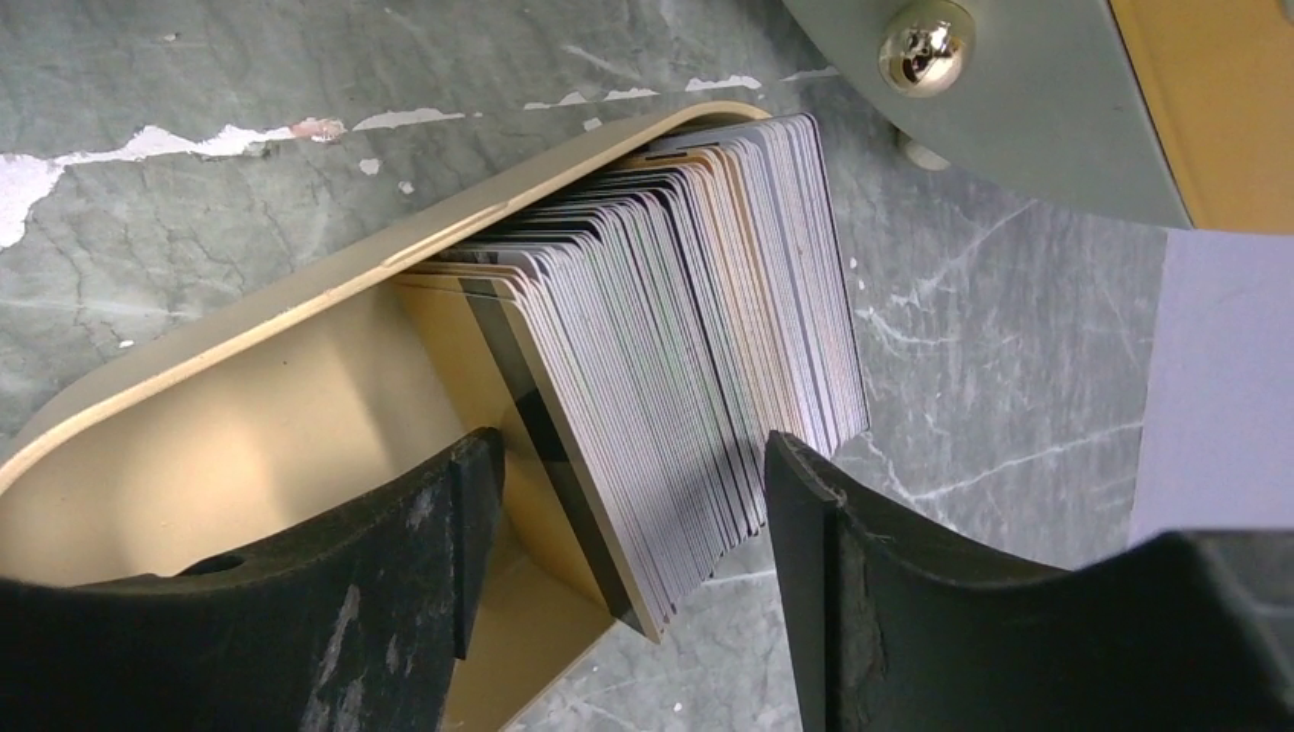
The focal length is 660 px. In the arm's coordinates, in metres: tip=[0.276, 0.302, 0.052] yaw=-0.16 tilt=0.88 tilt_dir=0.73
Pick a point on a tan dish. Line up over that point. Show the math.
Tan dish: pixel (276, 407)
Spot straight below the gripper: (633, 445)
Error right in the image: about -0.064 m
Error up in the image: about 0.010 m
Image right, in the arm's axes = (cos(yaw), sin(yaw)) = (cos(-0.16), sin(-0.16)) = (0.987, -0.159)
Image up, in the arm's axes = (-sin(yaw), cos(yaw)) = (0.159, 0.987)
Move = error right * image right + error up * image up = -0.064 * (0.987, -0.159) + 0.010 * (0.159, 0.987) = (-0.062, 0.020) m
New position = tip + move = (0.276, 0.302) + (-0.062, 0.020) = (0.214, 0.322) m
Distance to move = sqrt((-0.062)^2 + 0.020^2) = 0.065 m
Lined up before the move (within 0.02 m)? 0.065 >= 0.02, so no
